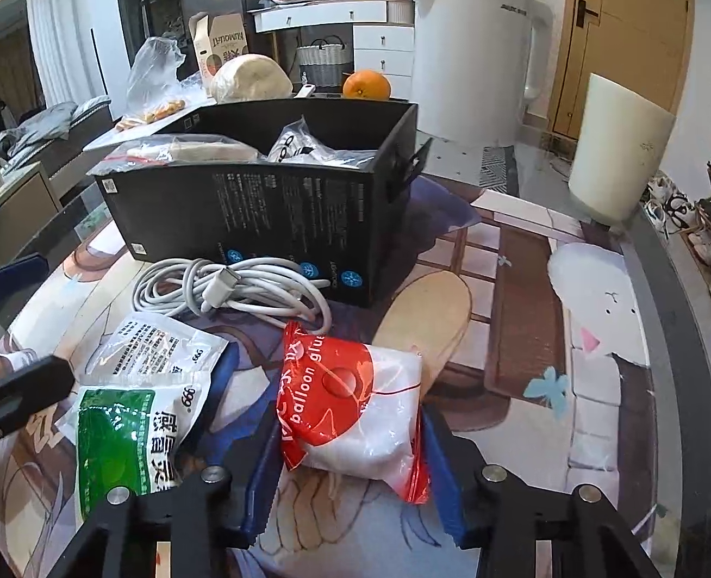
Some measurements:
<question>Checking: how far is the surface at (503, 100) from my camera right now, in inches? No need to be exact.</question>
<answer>12 in.</answer>
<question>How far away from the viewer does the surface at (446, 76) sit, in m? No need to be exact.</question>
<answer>0.31 m.</answer>
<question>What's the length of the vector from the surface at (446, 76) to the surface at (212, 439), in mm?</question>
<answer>392 mm.</answer>
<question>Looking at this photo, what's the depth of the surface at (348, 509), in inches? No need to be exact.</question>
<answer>4 in.</answer>
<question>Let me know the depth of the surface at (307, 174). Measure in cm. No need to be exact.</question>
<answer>12 cm.</answer>
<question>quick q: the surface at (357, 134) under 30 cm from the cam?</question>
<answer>Yes.</answer>
